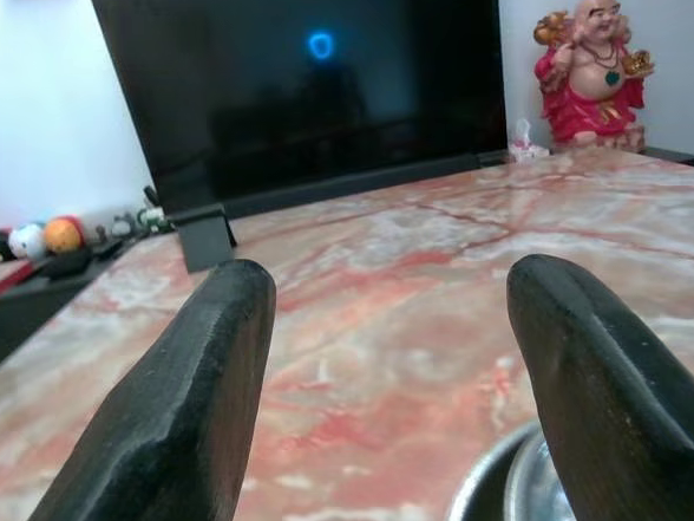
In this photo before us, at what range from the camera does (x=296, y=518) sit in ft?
0.821

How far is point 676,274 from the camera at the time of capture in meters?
0.393

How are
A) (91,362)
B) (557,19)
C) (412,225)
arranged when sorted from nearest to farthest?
(91,362), (412,225), (557,19)

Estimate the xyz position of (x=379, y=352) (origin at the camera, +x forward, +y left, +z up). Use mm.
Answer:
(376, -26, -73)

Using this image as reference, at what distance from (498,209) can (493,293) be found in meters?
0.238

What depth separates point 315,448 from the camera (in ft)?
0.964

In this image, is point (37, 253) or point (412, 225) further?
point (37, 253)

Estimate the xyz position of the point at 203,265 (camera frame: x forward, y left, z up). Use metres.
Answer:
(0.642, 0.192, -0.006)

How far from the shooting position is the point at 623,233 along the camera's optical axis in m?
0.489

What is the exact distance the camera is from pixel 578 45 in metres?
1.304

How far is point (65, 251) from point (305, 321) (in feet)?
4.374

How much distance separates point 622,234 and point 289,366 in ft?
1.204

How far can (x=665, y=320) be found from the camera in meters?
0.338

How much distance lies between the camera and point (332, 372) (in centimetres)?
36.4

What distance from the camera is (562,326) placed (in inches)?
3.07

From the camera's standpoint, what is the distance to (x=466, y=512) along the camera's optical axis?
7.90 inches

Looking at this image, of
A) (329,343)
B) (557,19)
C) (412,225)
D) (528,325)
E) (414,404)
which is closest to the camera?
(528,325)

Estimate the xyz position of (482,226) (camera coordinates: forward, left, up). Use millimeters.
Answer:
(586, -168, 43)

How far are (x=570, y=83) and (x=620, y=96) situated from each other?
0.159 meters

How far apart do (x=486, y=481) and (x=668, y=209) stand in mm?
459

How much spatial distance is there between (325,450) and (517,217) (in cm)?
41.0

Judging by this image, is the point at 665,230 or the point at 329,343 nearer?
the point at 329,343

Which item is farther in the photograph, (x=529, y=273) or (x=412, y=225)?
(x=412, y=225)
